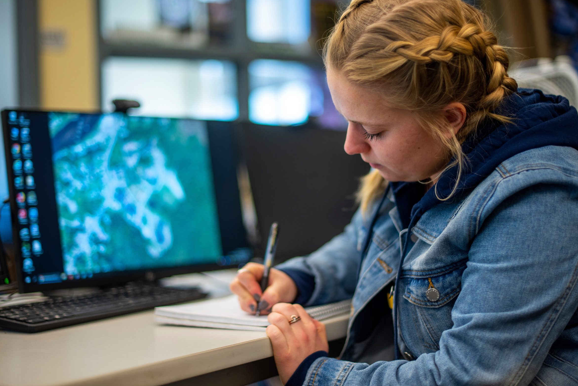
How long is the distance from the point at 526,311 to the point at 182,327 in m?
0.51

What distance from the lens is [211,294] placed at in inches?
42.0

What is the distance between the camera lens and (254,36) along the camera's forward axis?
2.96m

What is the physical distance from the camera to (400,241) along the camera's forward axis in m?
0.83

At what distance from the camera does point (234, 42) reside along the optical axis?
287cm

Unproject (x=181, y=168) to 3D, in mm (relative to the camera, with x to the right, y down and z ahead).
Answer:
(-257, -58, 1157)

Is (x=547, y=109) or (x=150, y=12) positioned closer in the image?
(x=547, y=109)

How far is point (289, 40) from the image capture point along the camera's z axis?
10.2 ft

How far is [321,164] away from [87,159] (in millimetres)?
606

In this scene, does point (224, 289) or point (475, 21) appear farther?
point (224, 289)

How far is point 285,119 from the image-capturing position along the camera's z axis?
10.6 ft

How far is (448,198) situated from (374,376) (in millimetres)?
273

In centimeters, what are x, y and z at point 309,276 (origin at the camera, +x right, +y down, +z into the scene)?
(4, 17, 98)

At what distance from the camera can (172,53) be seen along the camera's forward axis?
2.67 metres

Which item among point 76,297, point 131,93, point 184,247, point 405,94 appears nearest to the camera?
point 405,94

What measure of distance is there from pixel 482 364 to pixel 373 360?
0.32m

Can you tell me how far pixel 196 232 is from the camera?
3.79 ft

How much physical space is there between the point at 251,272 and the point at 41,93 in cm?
180

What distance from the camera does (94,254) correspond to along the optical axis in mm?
1007

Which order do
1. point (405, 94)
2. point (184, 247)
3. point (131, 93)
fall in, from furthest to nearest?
point (131, 93), point (184, 247), point (405, 94)

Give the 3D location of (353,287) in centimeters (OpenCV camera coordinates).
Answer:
(13, 19, 101)

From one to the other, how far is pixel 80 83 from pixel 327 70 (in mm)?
1886

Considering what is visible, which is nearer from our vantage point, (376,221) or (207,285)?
(376,221)
